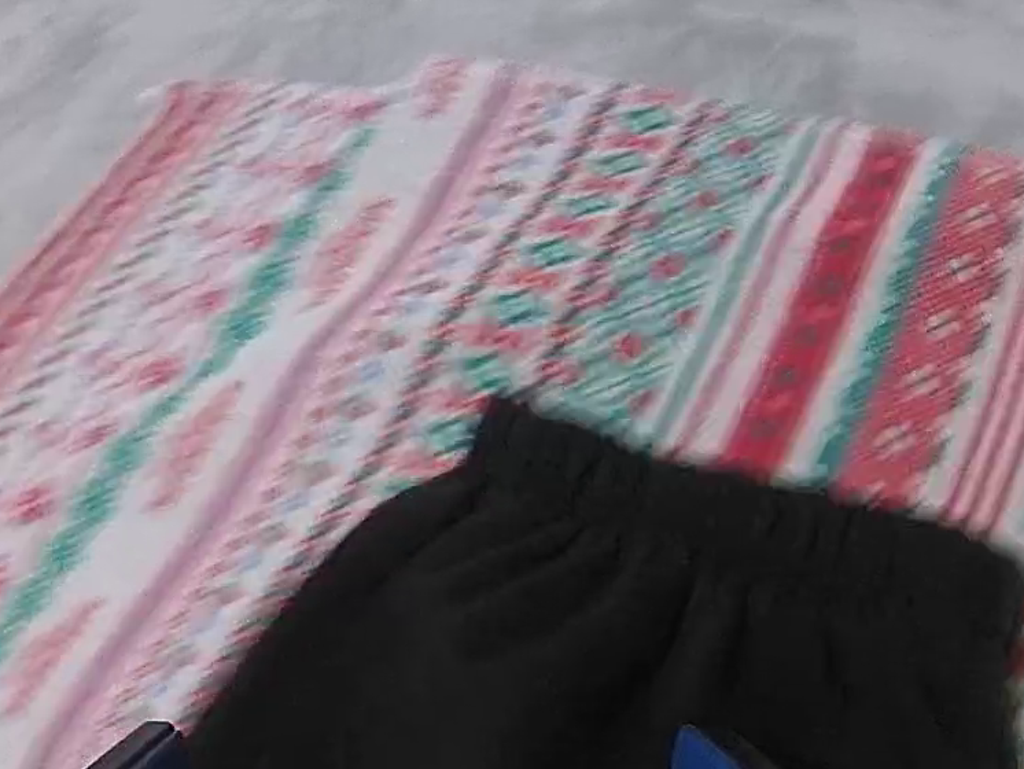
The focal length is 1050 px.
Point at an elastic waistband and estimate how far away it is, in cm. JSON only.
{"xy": [862, 555], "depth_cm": 17.5}
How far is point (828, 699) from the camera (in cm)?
16.3
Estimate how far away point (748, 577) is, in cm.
18.4
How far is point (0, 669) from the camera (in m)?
0.25
